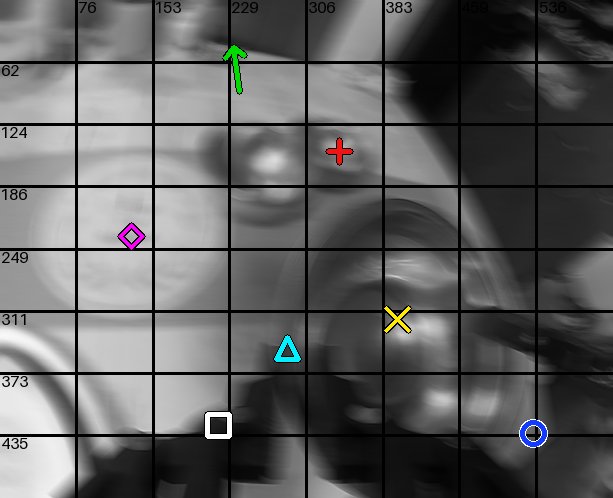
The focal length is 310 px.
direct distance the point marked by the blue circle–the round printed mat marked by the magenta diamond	62cm
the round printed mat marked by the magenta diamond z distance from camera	27cm
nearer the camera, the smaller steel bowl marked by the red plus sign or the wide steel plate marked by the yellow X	the wide steel plate
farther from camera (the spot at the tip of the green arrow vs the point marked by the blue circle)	the spot at the tip of the green arrow
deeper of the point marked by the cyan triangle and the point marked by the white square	the point marked by the cyan triangle
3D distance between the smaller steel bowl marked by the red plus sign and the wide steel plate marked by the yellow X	29cm
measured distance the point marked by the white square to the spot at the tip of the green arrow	72cm
